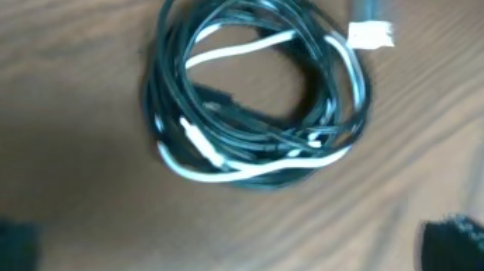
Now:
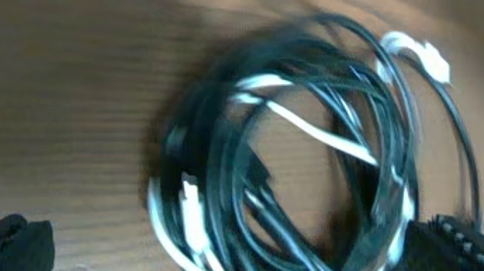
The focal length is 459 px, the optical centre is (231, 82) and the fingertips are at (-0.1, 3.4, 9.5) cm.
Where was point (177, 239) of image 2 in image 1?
[205, 167]
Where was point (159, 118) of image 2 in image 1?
[140, 112]
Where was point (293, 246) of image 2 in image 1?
[272, 134]
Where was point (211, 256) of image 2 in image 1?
[231, 162]
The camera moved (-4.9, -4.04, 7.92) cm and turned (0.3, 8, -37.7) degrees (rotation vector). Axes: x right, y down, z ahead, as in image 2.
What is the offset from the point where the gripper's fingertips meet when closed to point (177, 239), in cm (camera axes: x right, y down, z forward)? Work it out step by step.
In image 1: (205, 167)
Lens distortion: small
Corrected for the turn = (205, 167) rotated by (-0.3, -8, 37.7) degrees = (95, 116)
Parallax in y = 116 - 239 = -123 px
Pixels from centre = 116 - 82 = 34 px
Depth = (focal length * move down - pixels from centre * move ahead) / parallax = (459 * (-4.04) - 34 * 7.92) / (-123) = (-1854.36 - 269.28) / (-123) = -2123.64 / (-123) = 17.3 cm
Right of the camera = (x - centre x) * depth / focal length = (177 - 231) * 17.3 / 459 = -2.0 cm
Down from the camera = (y - centre y) * depth / focal length = (239 - 82) * 17.3 / 459 = 5.9 cm
Offset = (right, down, depth) - fingertips = (-2.0, 5.9, 17.3) - (-0.1, 3.4, 9.5) = (-1.9, 2.5, 7.8) cm
Between the fingers? no
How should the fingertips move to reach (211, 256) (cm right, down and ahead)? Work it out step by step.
In image 1: (231, 162)
Lens distortion: small
Corrected for the turn = (231, 162) rotated by (-0.3, -8, 37.7) degrees = (120, 128)
Parallax in y = 128 - 256 = -128 px
Pixels from centre = 128 - 82 = 46 px
Depth = (focal length * move down - pixels from centre * move ahead) / parallax = (459 * (-4.04) - 46 * 7.92) / (-128) = (-1854.36 - 364.32) / (-128) = -2218.68 / (-128) = 17.3 cm
Right of the camera = (x - centre x) * depth / focal length = (211 - 231) * 17.3 / 459 = -0.8 cm
Down from the camera = (y - centre y) * depth / focal length = (256 - 82) * 17.3 / 459 = 6.6 cm
Offset = (right, down, depth) - fingertips = (-0.8, 6.6, 17.3) - (-0.1, 3.4, 9.5) = (-0.7, 3.2, 7.8) cm
Between the fingers? no
